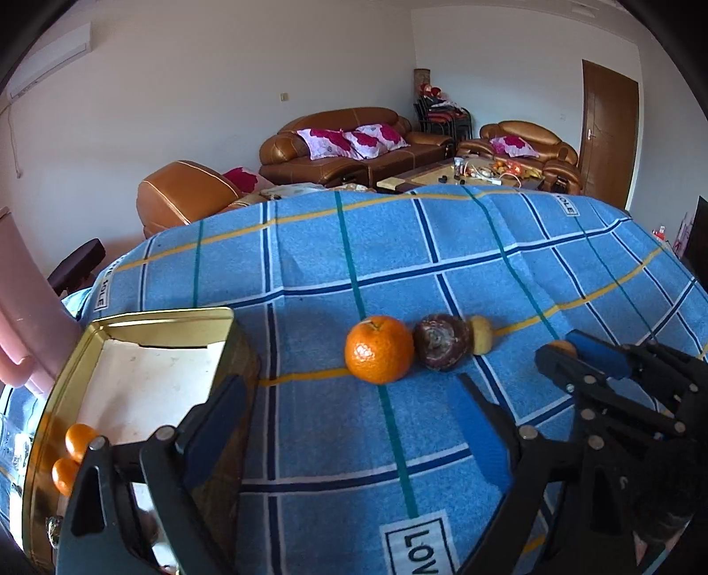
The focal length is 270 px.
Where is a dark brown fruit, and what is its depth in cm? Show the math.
Location: (442, 341)
Endpoints: (441, 313), (447, 369)
Apparent size = sqrt((447 - 441)^2 + (369 - 313)^2) = 56 px
True size ≈ 3.8 cm
Depth = focal length * true size / apparent size = 270 * 3.8 / 56 = 18.3 cm
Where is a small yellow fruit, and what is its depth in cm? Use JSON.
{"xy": [482, 335], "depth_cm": 17.5}
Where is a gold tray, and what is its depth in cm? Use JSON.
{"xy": [163, 315], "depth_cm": 18.7}
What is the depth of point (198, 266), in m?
0.247
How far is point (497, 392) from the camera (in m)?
0.159
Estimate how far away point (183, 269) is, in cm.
24.6
